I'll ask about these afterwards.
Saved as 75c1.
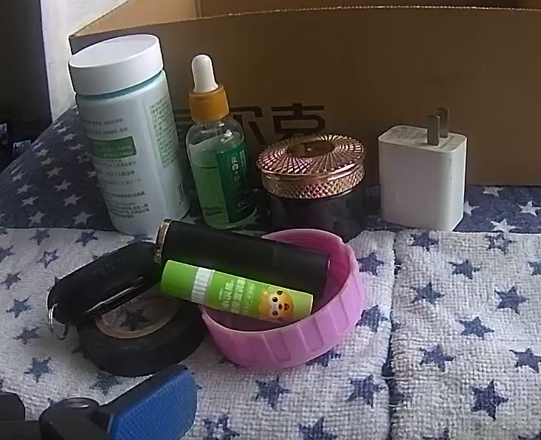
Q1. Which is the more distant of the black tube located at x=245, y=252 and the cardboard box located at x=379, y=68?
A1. the cardboard box

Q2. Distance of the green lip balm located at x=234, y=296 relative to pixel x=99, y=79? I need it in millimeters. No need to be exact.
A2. about 128 mm

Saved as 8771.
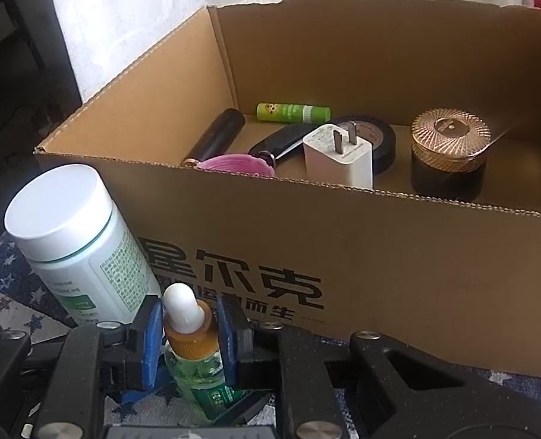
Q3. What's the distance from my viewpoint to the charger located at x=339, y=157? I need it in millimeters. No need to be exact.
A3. about 259 mm

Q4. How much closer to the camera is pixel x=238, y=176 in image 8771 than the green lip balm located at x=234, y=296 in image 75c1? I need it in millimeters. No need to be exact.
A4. 63 mm

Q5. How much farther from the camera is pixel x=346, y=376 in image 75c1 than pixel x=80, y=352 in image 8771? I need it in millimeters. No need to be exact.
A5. 132 mm

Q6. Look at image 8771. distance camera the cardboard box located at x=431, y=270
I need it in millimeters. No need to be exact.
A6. about 160 mm

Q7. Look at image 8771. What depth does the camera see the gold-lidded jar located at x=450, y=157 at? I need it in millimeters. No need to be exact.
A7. about 256 mm

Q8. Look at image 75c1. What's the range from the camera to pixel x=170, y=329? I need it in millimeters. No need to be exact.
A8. about 232 mm

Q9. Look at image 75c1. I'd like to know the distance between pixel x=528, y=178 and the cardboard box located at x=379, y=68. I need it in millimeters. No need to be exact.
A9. about 112 mm

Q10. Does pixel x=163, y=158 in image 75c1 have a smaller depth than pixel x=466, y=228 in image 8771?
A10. no

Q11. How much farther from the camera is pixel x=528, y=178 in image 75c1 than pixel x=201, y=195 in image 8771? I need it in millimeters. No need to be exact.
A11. 121 mm

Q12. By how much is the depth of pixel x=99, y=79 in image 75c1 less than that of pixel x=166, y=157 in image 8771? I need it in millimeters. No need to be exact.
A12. 59 mm

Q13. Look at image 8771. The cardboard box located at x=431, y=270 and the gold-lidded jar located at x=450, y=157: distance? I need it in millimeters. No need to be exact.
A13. about 121 mm

